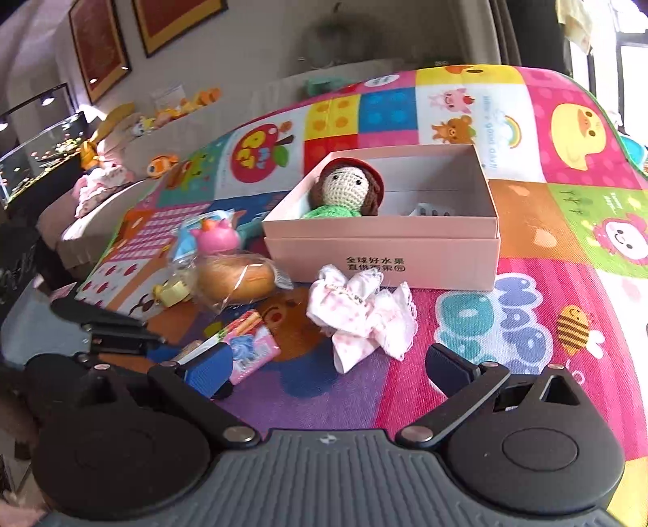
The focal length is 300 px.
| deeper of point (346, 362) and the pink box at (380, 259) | The pink box at (380, 259) |
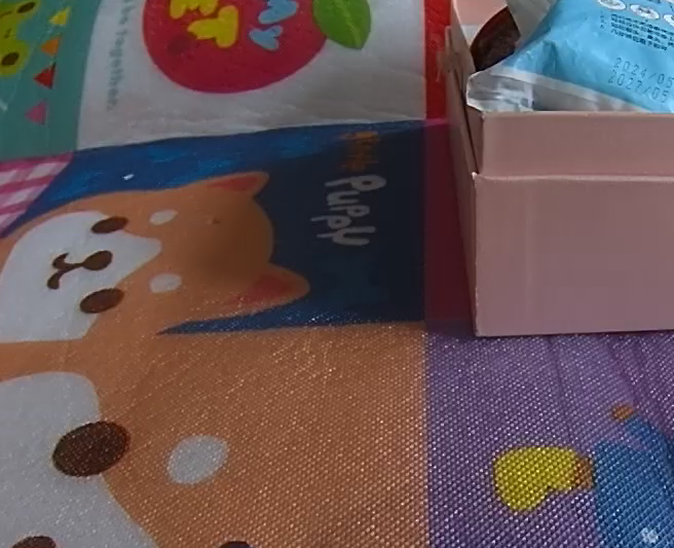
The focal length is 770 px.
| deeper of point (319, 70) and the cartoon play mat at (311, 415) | Point (319, 70) |
